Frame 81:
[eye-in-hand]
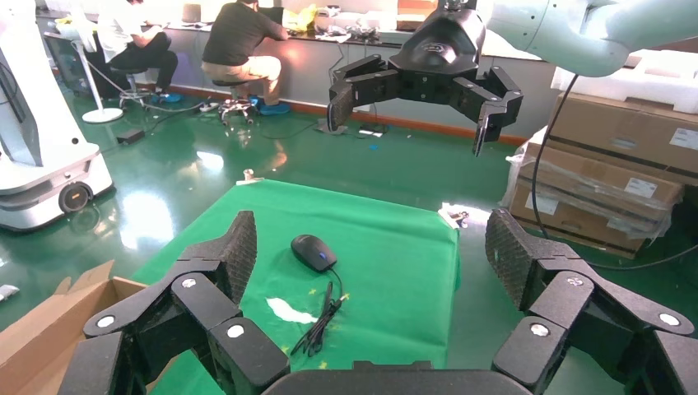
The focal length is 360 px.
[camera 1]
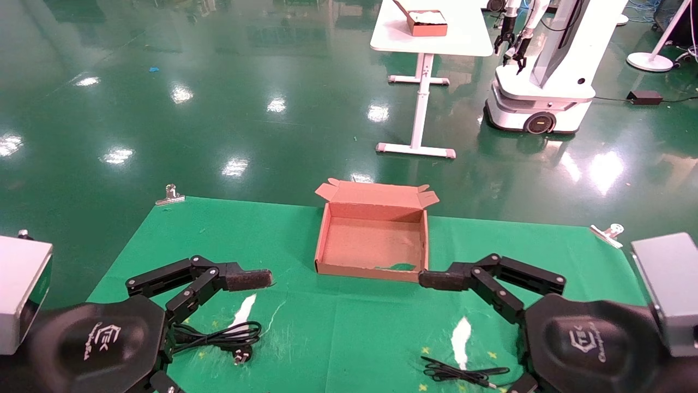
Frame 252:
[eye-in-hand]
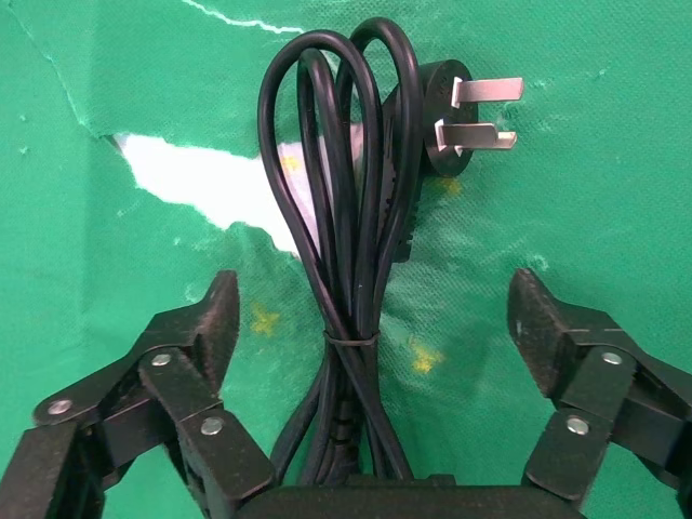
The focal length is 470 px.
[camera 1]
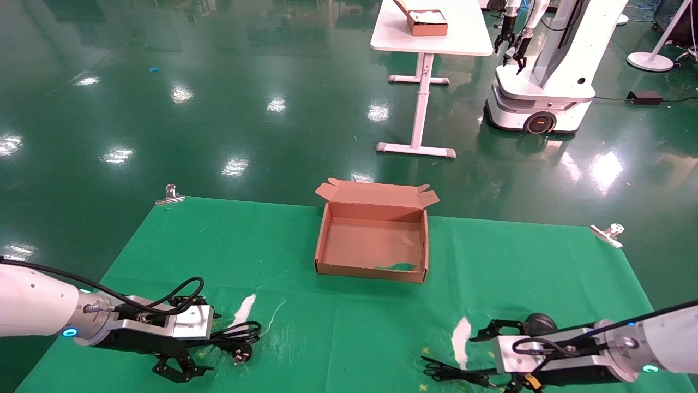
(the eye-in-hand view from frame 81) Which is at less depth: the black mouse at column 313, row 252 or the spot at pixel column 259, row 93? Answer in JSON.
{"value": "black mouse at column 313, row 252"}
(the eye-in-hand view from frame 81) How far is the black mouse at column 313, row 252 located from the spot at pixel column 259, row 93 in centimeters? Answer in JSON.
{"value_cm": 301}
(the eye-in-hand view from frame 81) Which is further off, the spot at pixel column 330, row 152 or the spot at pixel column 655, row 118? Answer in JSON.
{"value": "spot at pixel column 330, row 152"}
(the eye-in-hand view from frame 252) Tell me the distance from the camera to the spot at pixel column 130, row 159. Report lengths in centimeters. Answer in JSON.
{"value_cm": 20}
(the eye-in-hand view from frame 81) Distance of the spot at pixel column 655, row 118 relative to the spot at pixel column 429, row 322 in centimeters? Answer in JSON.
{"value_cm": 152}
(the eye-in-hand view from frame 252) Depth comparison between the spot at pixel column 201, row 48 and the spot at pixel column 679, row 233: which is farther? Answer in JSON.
{"value": "spot at pixel column 201, row 48"}
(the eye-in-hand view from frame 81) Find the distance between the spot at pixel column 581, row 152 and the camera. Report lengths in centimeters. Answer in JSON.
{"value_cm": 167}
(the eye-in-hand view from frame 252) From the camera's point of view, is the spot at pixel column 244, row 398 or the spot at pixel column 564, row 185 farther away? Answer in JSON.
{"value": "spot at pixel column 244, row 398"}
